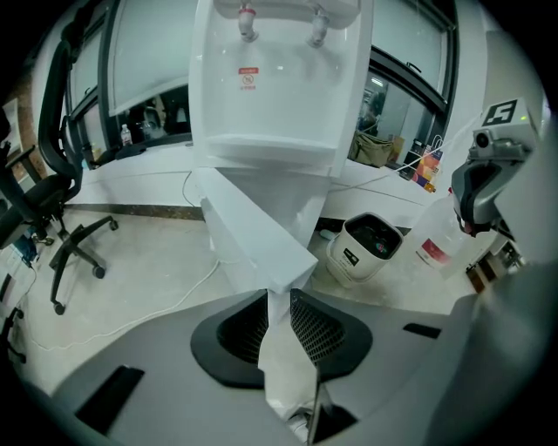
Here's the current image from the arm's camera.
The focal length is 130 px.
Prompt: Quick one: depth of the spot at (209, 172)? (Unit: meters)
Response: About 0.22 m from the camera.

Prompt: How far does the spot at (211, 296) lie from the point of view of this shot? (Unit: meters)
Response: Estimated at 0.40 m.

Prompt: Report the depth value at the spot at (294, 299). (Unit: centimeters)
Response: Close to 10 cm.

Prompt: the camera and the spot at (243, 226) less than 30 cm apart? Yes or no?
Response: yes

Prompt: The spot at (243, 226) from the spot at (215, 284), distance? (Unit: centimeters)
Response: roughly 43 cm

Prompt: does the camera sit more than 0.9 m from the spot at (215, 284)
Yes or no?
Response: no

